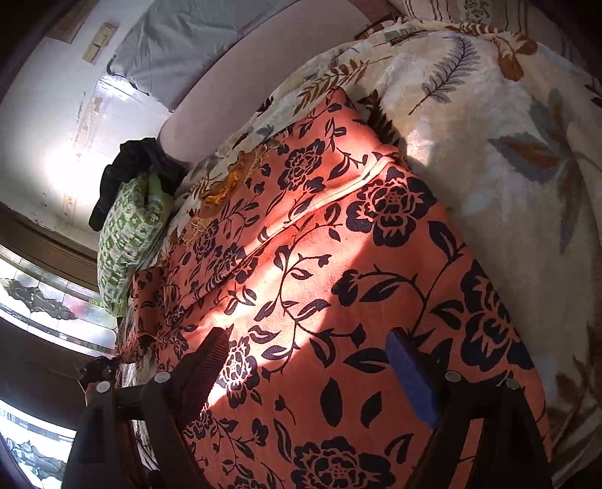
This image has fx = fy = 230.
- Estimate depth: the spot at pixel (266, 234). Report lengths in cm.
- about 23 cm
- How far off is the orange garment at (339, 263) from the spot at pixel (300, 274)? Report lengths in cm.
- about 4 cm
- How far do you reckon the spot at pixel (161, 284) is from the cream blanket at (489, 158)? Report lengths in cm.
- about 57 cm
